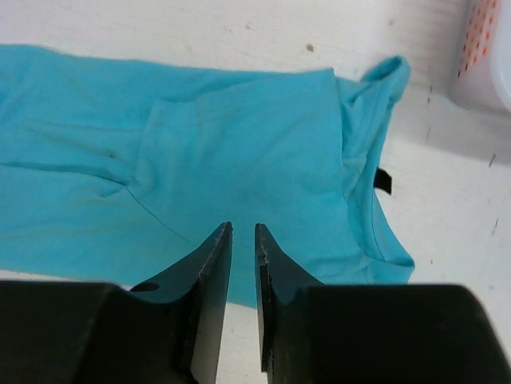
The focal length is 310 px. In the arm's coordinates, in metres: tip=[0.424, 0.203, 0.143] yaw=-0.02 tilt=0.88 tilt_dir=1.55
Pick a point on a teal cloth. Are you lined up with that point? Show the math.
Teal cloth: pixel (128, 158)
Going straight down, the gripper lands at: (248, 214)
Error right in the picture ≈ -0.099 m
Error up in the picture ≈ 0.047 m
Picture right, in the arm's axes = (cos(yaw), sin(yaw)) = (cos(-0.02), sin(-0.02)) = (1.000, -0.020)
Picture up, in the arm's axes = (-sin(yaw), cos(yaw)) = (0.020, 1.000)
Move = error right × picture right + error up × picture up = -0.099 × (1.000, -0.020) + 0.047 × (0.020, 1.000) = (-0.098, 0.049) m
New position = tip + move = (0.424, 0.203) + (-0.098, 0.049) = (0.326, 0.252) m
Distance to move = √((-0.098)² + 0.049²) = 0.110 m
Lined up (within 0.02 m)? 0.110 ≥ 0.02, so no
